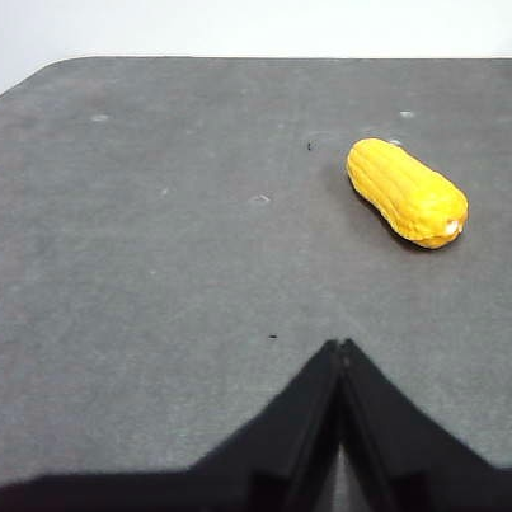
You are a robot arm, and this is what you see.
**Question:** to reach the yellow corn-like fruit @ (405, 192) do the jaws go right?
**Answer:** yes

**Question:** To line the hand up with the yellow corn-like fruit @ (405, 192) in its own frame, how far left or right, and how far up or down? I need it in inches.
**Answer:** 1.7 inches right, 1.1 inches down

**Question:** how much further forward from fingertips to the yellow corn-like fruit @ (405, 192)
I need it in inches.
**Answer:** 9.9 inches

